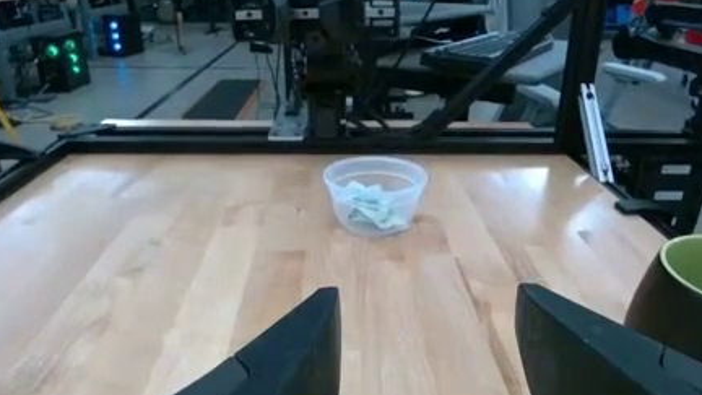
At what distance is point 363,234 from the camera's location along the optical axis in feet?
1.766

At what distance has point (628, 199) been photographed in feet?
1.980

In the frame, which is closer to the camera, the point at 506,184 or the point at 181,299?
the point at 181,299

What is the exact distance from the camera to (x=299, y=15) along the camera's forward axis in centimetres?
56.6

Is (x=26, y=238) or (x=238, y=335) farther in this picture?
(x=26, y=238)

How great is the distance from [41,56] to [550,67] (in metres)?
3.964

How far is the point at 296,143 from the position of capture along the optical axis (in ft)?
2.518

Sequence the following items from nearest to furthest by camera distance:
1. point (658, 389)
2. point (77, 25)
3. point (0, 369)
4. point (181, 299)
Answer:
point (658, 389)
point (0, 369)
point (181, 299)
point (77, 25)

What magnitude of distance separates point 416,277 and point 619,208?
11.25 inches

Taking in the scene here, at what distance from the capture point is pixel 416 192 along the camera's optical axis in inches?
20.68

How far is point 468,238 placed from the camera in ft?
1.748

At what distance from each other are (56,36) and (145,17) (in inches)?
39.02

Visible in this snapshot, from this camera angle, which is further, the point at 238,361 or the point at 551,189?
the point at 551,189

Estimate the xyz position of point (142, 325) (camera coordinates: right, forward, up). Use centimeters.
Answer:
(-15.9, 40.6, -9.8)

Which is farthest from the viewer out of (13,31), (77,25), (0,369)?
(77,25)

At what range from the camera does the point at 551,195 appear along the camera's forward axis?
62.8 cm

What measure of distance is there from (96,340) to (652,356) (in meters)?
0.403

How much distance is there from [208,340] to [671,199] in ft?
2.421

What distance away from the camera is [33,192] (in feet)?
2.104

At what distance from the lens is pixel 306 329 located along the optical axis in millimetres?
84

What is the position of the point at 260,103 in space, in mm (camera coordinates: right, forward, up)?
(-582, 3472, 611)

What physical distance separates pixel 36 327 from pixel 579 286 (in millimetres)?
440

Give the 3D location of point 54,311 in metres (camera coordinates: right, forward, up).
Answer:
(-0.235, 0.425, -0.091)
